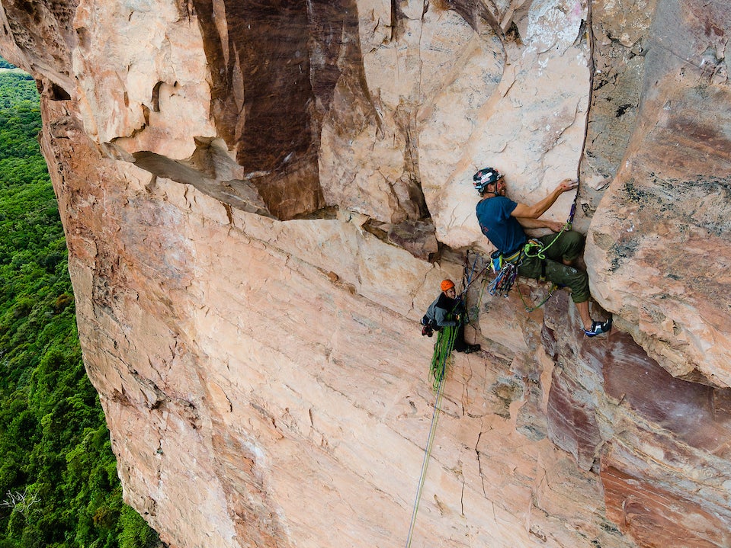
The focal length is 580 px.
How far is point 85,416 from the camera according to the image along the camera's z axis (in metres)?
13.9

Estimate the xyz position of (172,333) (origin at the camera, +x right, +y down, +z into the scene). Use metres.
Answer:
(-2.56, 0.79, 7.60)

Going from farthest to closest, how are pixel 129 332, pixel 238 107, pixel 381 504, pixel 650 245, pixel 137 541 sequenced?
1. pixel 137 541
2. pixel 129 332
3. pixel 381 504
4. pixel 238 107
5. pixel 650 245

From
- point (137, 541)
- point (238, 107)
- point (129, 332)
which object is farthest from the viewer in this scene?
point (137, 541)

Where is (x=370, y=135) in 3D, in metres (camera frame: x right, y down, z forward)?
(0.03, -1.03, 4.31)

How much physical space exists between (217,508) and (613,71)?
26.1ft

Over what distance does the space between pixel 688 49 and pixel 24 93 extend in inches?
2114

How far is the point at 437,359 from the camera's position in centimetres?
517

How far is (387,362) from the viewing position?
564cm

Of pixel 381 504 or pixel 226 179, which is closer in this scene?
pixel 226 179

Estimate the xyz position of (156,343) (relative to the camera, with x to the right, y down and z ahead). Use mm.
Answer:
(-2915, 968, 7972)

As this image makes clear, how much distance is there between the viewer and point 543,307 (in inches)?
165

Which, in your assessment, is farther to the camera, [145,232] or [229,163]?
[145,232]

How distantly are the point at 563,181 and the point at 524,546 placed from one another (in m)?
3.48

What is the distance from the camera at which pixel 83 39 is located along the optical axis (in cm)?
446

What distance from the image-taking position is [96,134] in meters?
4.63

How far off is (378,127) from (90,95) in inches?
91.6

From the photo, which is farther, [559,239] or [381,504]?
[381,504]

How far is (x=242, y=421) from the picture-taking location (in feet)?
24.3

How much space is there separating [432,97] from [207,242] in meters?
3.59

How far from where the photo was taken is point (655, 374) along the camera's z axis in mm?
3555

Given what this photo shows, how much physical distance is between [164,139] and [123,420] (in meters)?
7.02

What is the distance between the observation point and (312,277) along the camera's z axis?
582 centimetres
